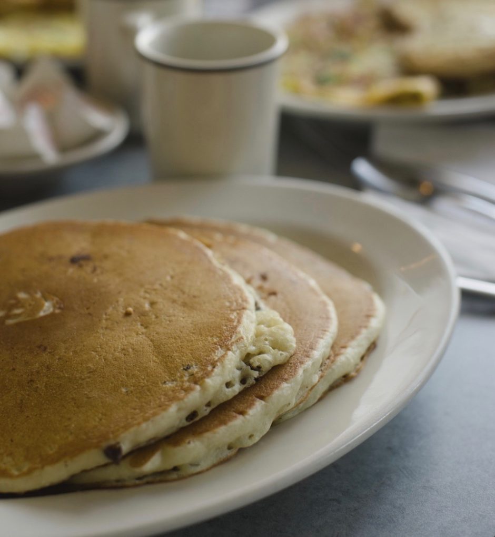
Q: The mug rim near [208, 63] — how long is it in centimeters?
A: 8.2
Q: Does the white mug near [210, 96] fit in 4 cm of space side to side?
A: no
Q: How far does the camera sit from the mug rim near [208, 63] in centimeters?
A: 52.8
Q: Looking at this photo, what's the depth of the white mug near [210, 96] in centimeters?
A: 53.3
